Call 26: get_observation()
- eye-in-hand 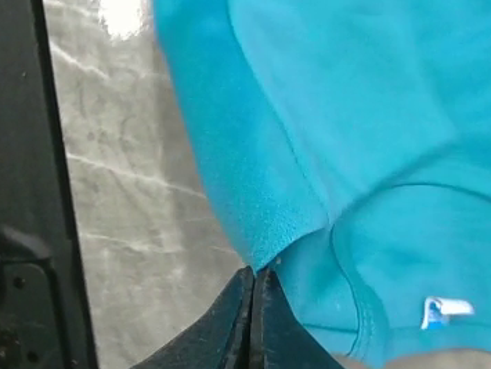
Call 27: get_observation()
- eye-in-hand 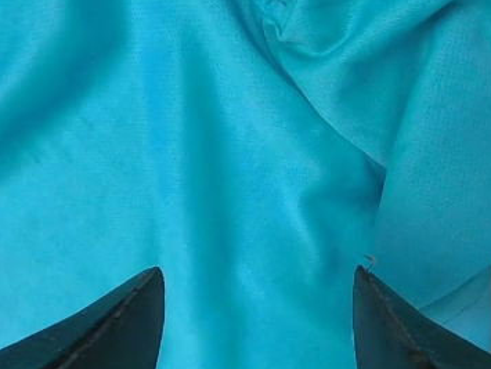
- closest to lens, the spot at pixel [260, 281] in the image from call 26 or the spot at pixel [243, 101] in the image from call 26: spot at pixel [260, 281] in the image from call 26
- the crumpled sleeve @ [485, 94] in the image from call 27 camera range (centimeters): 17.6
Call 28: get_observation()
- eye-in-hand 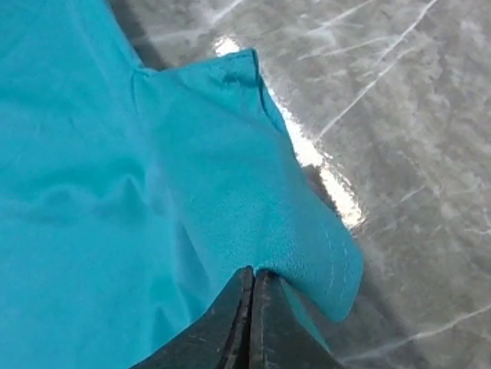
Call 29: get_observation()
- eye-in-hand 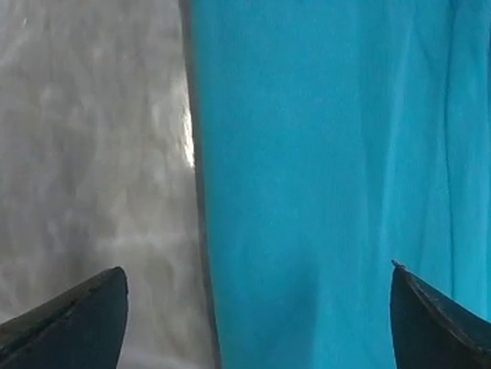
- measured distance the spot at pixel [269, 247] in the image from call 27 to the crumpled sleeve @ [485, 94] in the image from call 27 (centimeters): 10.2
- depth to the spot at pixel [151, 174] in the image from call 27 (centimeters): 23.4
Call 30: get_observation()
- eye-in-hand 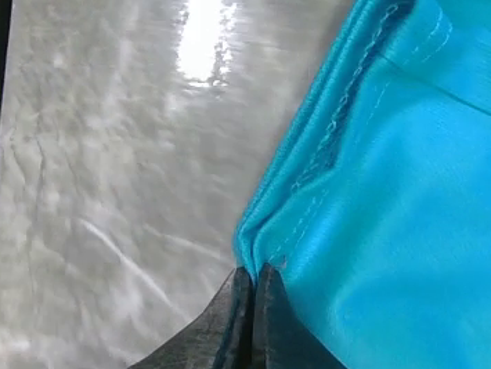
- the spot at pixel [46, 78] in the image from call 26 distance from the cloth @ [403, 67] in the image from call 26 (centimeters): 17.4
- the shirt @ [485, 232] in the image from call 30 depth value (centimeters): 15.4
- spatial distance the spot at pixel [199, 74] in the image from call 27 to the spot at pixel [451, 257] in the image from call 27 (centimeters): 11.5
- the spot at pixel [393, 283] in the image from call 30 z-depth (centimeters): 15.9
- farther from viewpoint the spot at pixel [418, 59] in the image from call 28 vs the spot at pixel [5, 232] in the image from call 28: spot at pixel [5, 232] in the image from call 28
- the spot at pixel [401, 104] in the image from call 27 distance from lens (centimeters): 19.0
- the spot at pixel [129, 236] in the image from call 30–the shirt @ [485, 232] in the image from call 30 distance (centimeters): 10.9
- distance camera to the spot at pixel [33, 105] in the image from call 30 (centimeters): 17.3
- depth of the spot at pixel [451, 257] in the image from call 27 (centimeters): 18.5
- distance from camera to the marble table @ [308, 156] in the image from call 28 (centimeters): 33.1
